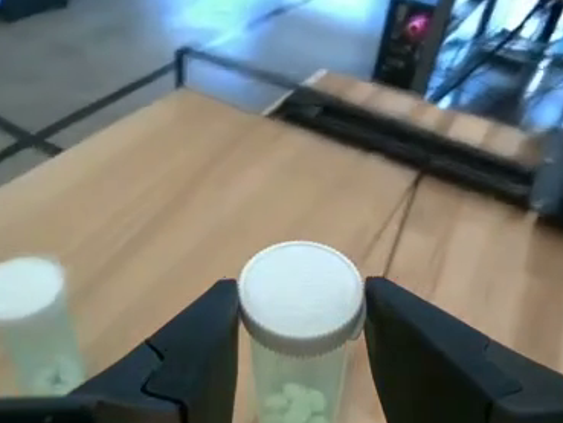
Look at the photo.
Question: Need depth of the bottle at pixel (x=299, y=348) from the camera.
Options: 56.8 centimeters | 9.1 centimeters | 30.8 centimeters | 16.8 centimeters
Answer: 9.1 centimeters

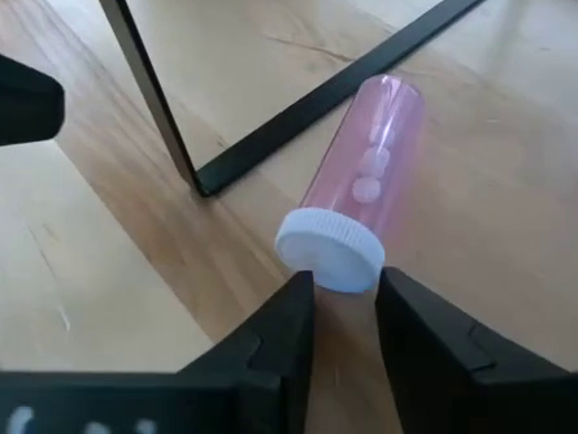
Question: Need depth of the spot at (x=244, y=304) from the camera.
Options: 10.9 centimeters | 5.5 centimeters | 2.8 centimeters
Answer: 10.9 centimeters

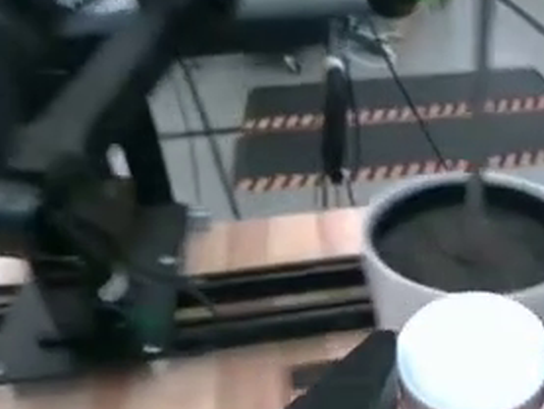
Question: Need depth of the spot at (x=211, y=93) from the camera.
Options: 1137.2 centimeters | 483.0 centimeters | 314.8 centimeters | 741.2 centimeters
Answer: 314.8 centimeters

